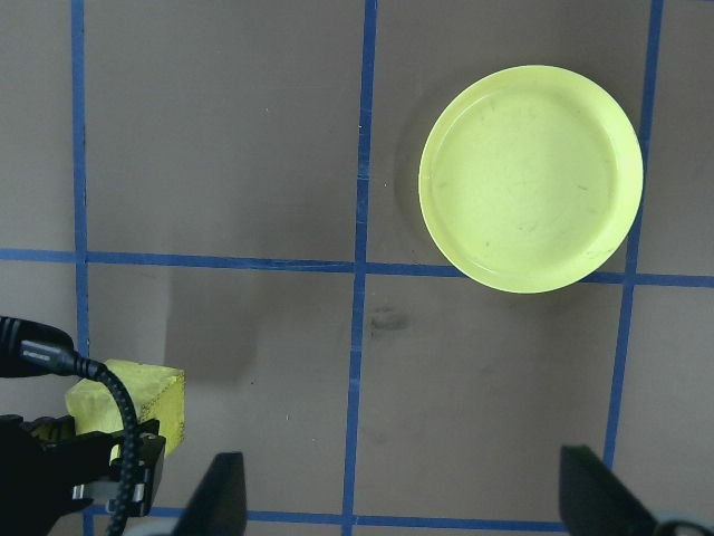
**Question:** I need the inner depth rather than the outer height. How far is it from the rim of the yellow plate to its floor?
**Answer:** 13mm.

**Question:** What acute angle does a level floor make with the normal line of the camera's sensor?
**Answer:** 82 degrees.

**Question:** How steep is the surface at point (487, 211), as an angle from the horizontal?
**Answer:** 1 degree.

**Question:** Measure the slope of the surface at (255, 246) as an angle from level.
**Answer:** 0 degrees.

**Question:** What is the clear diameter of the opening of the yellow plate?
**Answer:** 174mm.

